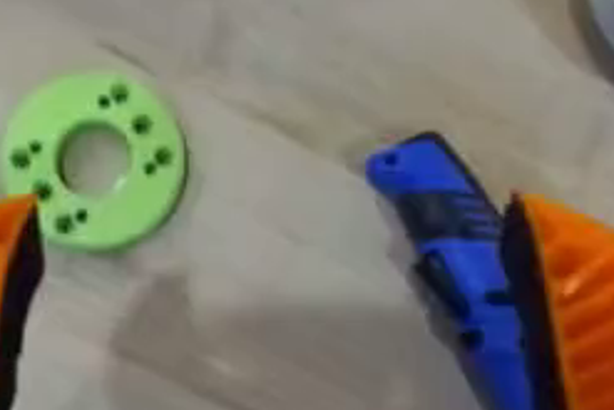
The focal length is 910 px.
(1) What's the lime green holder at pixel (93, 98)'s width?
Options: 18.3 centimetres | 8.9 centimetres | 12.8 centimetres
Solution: 8.9 centimetres
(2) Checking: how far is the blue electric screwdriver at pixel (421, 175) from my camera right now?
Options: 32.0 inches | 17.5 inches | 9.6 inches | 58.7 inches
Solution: 17.5 inches
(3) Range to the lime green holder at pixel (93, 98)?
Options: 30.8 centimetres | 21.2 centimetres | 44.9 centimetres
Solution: 44.9 centimetres
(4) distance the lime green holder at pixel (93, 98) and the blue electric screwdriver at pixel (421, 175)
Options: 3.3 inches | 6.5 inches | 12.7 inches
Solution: 6.5 inches
